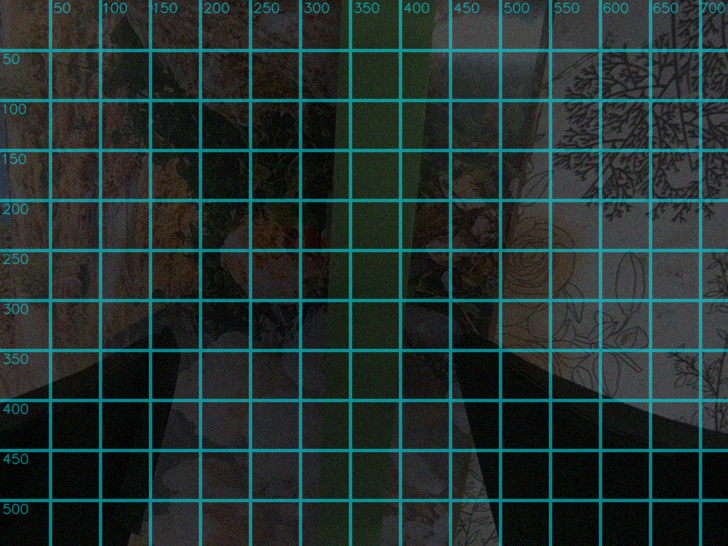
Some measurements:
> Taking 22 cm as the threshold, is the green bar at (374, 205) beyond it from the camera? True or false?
False
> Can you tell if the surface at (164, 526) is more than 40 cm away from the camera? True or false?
False
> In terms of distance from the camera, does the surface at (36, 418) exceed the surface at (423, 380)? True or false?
False
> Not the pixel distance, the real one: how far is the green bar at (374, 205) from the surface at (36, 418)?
8.5 cm
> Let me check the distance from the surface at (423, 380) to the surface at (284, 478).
6.9 cm
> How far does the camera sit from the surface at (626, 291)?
15.7 cm
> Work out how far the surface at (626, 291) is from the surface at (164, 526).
20.0 cm
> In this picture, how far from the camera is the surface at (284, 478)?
18.7 cm
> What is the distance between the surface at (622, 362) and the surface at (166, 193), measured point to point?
15.7 cm
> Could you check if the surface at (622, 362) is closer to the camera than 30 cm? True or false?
True
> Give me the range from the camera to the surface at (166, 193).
15.1 cm
